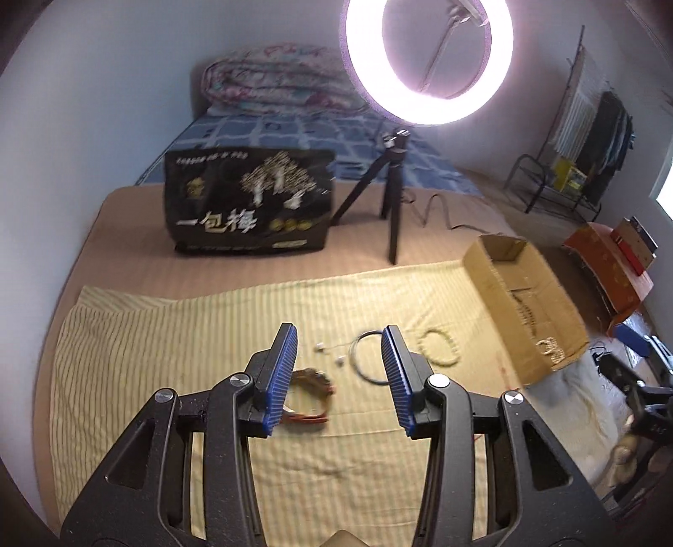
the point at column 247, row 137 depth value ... 712 mm
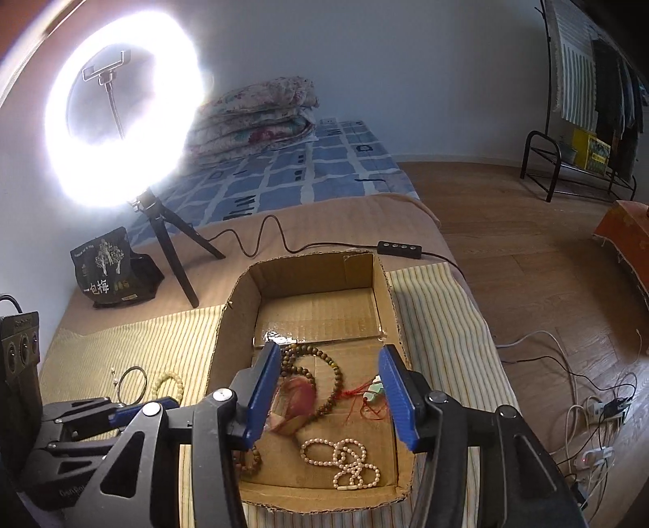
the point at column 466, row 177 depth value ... 1238 mm
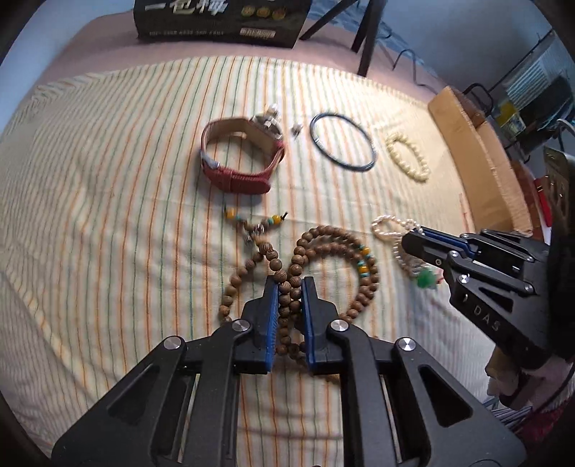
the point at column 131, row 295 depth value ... 104 mm
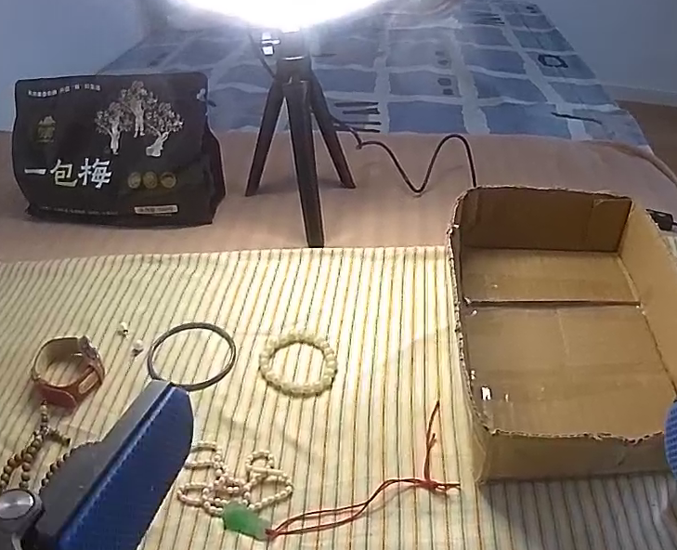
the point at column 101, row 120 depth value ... 538 mm
